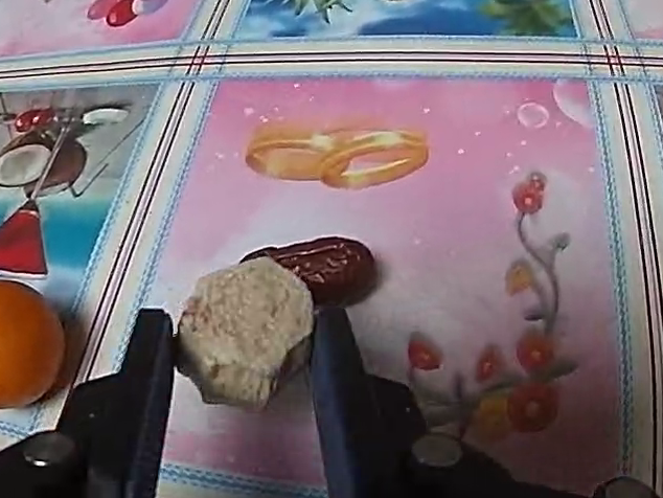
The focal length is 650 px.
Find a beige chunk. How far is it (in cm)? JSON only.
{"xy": [246, 321], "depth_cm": 11.2}
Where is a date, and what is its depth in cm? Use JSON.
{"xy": [339, 270], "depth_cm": 14.7}
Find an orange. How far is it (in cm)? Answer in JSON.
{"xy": [2, 336], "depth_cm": 14.2}
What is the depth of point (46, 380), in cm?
14.7
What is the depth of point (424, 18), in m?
0.21
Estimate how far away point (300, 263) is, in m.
0.15
